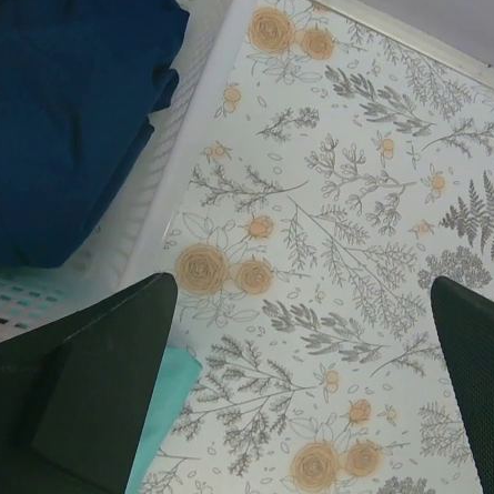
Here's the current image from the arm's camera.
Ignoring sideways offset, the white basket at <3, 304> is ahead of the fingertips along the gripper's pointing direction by 1.7 in.
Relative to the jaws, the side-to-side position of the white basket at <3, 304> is 6.7 in left.
